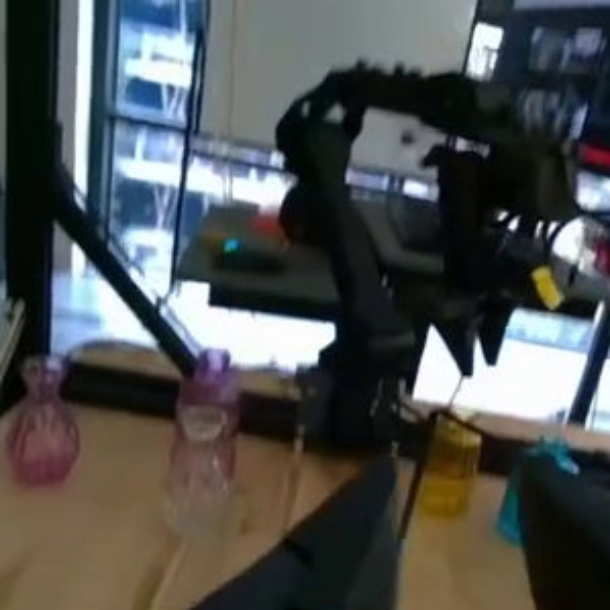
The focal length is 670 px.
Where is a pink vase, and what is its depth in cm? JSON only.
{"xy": [45, 429], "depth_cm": 58.2}
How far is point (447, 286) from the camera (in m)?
0.621
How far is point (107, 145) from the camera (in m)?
3.528
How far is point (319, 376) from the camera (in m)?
0.875
